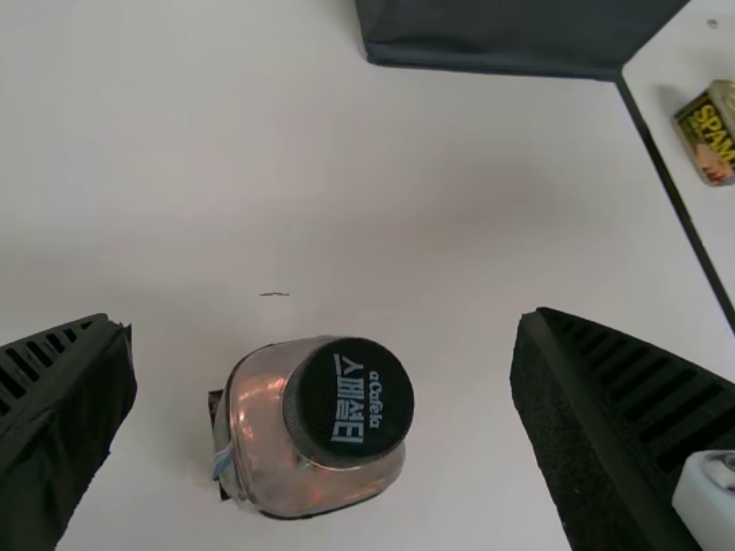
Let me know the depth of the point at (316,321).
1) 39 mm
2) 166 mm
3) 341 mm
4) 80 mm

3)

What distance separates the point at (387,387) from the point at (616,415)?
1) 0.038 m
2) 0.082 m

2)

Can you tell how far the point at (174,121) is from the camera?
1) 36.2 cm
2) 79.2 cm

1)

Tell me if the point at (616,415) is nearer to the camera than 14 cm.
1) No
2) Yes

2)

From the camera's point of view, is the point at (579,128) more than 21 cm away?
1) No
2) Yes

2)

